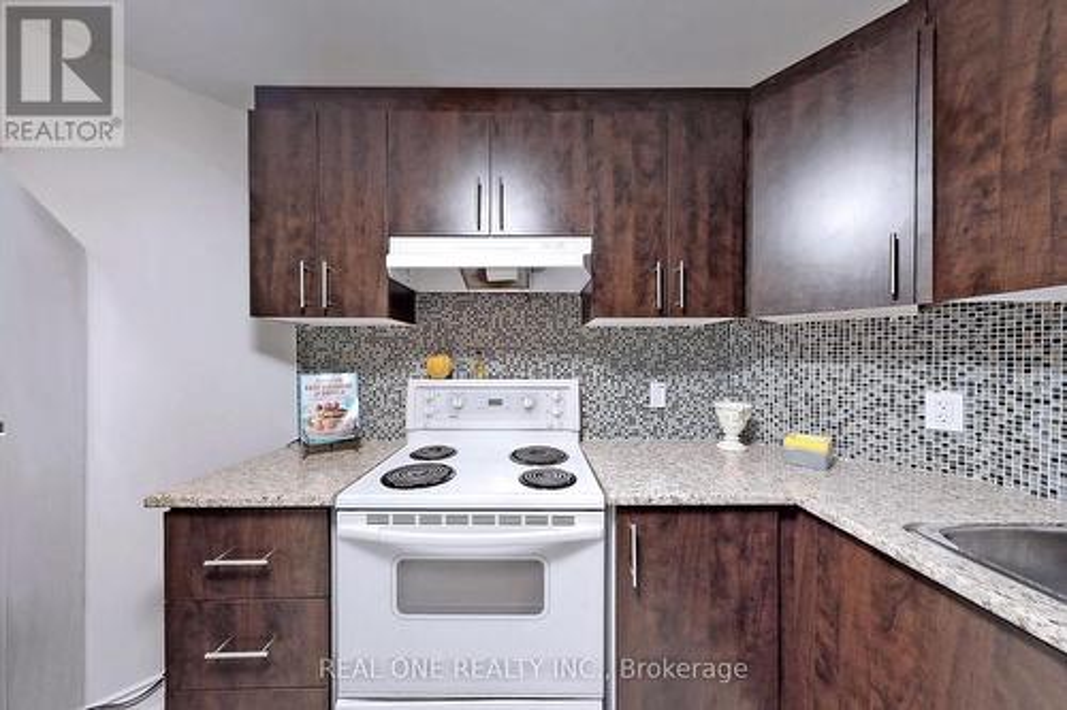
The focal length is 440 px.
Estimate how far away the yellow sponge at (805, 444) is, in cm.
147.9
